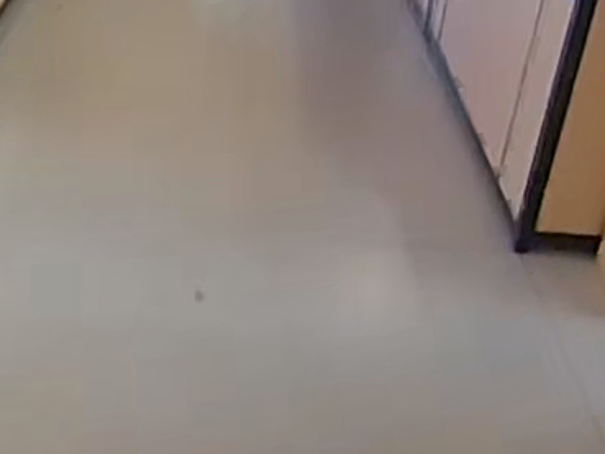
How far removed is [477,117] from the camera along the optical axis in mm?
2047

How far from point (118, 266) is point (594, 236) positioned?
90.4 centimetres

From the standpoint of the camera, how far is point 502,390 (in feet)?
5.00

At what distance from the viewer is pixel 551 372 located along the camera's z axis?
4.884 ft

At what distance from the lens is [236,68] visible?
7.874 ft

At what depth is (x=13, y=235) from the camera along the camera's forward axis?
181.5cm

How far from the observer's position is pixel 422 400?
158.9 cm

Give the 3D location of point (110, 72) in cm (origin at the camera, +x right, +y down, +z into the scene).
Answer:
(-46.2, -37.1, 226.7)

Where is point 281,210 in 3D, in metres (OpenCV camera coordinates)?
(-0.043, -0.033, 1.884)

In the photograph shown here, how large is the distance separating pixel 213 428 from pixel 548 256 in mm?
701

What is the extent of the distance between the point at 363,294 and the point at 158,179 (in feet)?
1.61

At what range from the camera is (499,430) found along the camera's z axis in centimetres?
147.4

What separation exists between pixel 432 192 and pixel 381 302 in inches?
13.90

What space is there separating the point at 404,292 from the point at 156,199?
0.54 metres

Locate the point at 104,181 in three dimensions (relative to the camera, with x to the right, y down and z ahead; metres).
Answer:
(-0.405, -0.094, 1.926)

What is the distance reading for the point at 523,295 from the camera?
1669 mm

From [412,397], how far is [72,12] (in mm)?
1556

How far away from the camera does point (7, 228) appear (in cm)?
181.7
